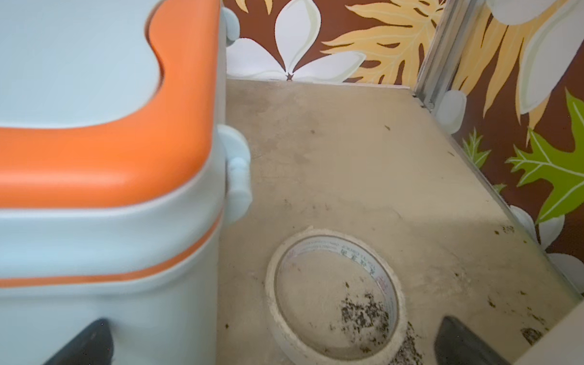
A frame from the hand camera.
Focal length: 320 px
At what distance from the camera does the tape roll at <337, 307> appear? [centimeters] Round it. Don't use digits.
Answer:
twenty-three centimetres
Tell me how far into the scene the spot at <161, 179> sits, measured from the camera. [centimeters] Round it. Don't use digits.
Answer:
eight centimetres
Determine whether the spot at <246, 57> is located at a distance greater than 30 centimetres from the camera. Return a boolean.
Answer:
true
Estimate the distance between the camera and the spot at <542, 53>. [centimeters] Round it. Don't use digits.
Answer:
thirty-five centimetres
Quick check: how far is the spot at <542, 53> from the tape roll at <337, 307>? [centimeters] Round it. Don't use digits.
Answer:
thirty-four centimetres
